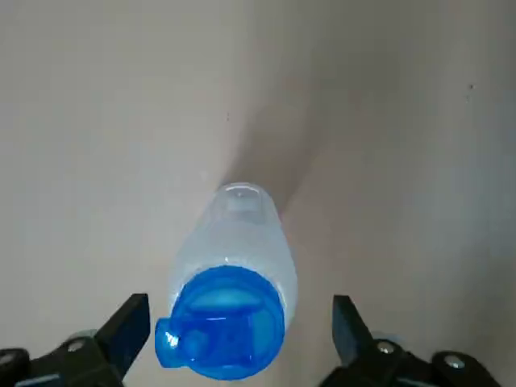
Input: Along the gripper's own up/down axis, how far is the blue-capped bottle at pixel [234, 280] from the gripper's pointing line? Give it in centimetres.
Output: up: 0.6
Input: Depth to the blue cap at pixel [222, 330], please. Give it in centimetres. Digits only.
Output: 15.5
Input: From the fingertips, how far forward (along the gripper axis) is the blue-capped bottle at pixel [234, 280]? Give it in centimetres. Digits only.
Output: 1.0
Input: Does the hand have to go higher or lower in its camera image to point at the blue cap at pixel [222, 330]?
Output: down
Input: how much left or right till im lined up with the blue cap at pixel [222, 330]
Give it in centimetres.
Output: left: 1.0
